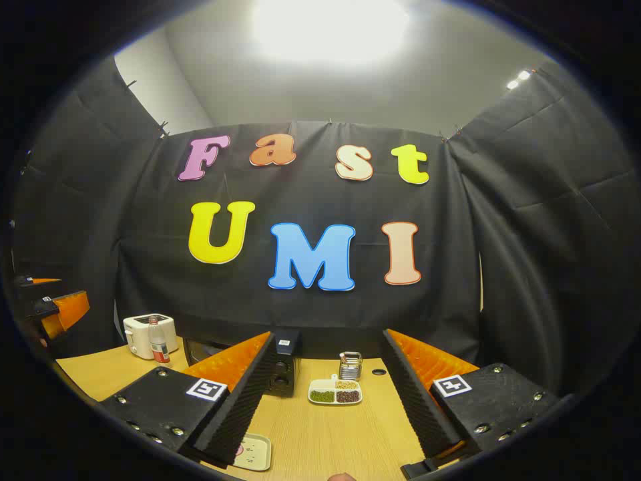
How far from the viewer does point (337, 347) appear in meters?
0.740

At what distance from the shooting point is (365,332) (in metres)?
0.756

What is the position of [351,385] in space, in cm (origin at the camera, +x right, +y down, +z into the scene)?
(9.0, 49.4, 49.9)

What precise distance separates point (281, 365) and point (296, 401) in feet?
0.493

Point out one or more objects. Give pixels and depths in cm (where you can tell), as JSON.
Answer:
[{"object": "oven", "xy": [285, 364], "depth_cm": 45.4}, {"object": "small pale tray", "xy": [253, 450]}, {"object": "metal holder", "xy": [350, 366], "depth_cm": 57.6}, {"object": "white toaster", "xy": [144, 334]}]

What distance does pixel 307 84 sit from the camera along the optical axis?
182.7 centimetres

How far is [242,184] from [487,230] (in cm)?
118.0

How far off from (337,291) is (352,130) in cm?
96.7

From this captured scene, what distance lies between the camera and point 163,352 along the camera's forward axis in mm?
460

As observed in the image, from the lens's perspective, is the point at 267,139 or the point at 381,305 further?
the point at 267,139

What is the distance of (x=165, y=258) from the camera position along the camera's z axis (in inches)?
32.72

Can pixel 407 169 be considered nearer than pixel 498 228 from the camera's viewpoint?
No

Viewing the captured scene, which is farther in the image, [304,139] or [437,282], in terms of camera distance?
[304,139]

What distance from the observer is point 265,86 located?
1823 millimetres

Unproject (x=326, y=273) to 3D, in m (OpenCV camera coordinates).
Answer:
(0.021, 0.143, 0.809)

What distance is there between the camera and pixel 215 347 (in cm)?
46.3

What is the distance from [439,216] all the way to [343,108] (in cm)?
217.9

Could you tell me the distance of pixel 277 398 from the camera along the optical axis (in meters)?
0.434
